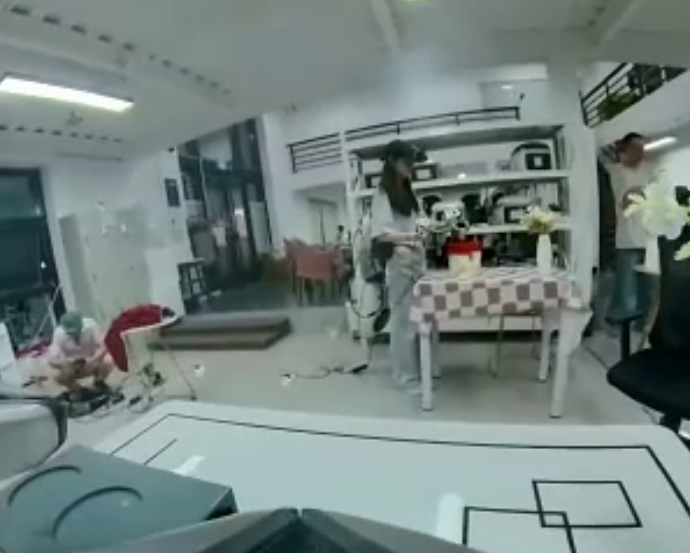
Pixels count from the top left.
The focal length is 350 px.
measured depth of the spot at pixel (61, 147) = 352.5 centimeters
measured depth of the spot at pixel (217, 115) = 401.2 centimeters
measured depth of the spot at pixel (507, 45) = 314.1 centimeters
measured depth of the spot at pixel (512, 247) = 314.7 centimeters
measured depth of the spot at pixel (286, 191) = 553.0 centimeters
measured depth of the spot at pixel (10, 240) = 311.8 centimeters
